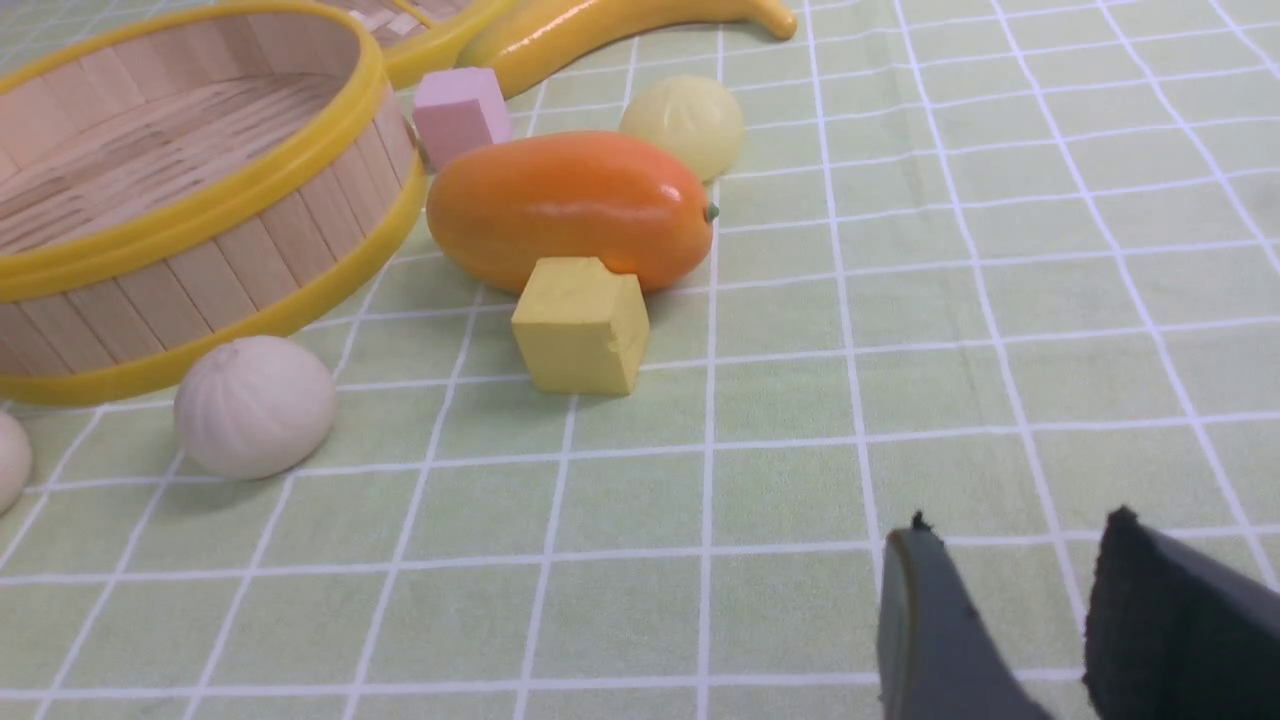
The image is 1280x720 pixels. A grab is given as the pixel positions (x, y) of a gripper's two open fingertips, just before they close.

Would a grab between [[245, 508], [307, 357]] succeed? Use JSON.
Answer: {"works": true}

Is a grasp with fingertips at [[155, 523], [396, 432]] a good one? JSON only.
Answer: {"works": false, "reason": "slips"}

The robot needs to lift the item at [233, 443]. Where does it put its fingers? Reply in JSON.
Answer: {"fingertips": [[155, 478], [383, 386]]}

